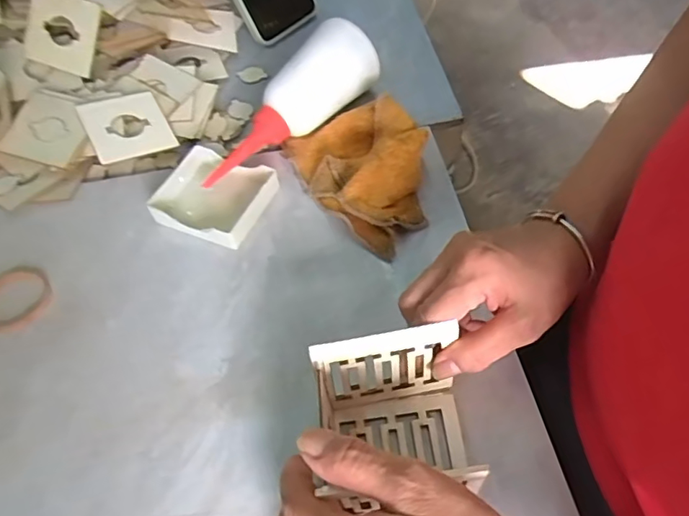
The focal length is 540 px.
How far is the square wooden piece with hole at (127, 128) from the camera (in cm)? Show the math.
Endpoints: (88, 138), (166, 119)
Real size: about 6.7 cm
Size in pixels = sqrt((166 - 88)^2 + (138 - 119)^2) = 80 px
Distance from the camera = focal length * real size / size in pixels = 540 * 6.7 / 80 = 45.2 cm
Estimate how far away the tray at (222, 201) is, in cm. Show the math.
Endpoints: (166, 179), (263, 212)
Real size: about 8.1 cm
Size in pixels = sqrt((263 - 166)^2 + (212 - 179)^2) = 102 px
Distance from the camera = focal length * real size / size in pixels = 540 * 8.1 / 102 = 42.9 cm
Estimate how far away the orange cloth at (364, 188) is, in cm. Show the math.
Endpoints: (321, 127), (425, 227)
Real size: about 11.3 cm
Size in pixels = sqrt((425 - 321)^2 + (227 - 127)^2) = 144 px
Distance from the camera = focal length * real size / size in pixels = 540 * 11.3 / 144 = 42.4 cm
